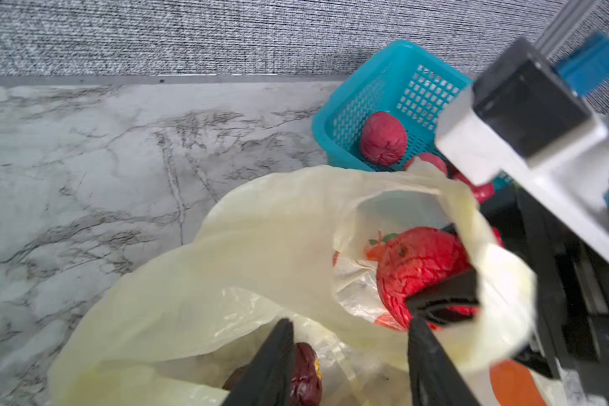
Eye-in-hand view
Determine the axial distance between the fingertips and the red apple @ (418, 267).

about 0.053 m

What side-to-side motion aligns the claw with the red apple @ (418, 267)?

0.039 m to the right

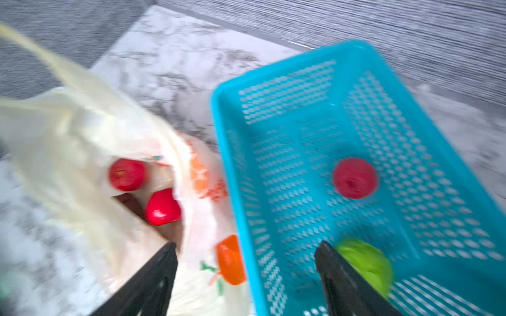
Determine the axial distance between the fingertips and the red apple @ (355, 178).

about 0.157 m

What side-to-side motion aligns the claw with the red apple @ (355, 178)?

0.155 m to the right

